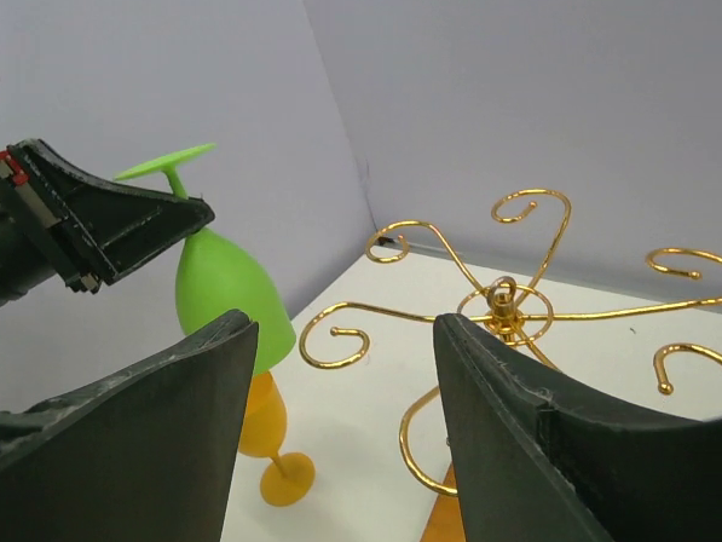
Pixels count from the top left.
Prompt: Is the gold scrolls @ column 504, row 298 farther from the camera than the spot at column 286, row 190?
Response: no

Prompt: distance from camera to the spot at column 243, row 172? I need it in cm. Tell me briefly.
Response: About 78.5 centimetres from the camera.

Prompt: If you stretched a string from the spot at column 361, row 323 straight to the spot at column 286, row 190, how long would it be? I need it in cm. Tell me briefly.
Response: Straight line: 27.5 centimetres.

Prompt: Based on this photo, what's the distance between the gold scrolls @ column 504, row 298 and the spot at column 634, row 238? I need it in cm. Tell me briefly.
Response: Approximately 52.1 centimetres.

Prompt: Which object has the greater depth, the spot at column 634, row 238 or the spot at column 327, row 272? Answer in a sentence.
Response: The spot at column 327, row 272 is more distant.

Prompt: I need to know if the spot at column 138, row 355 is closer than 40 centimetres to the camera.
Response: no

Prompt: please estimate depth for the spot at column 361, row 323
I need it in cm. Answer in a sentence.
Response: It's roughly 83.5 centimetres from the lens.

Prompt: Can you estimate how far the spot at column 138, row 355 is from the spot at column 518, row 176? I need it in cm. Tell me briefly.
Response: About 65.4 centimetres apart.

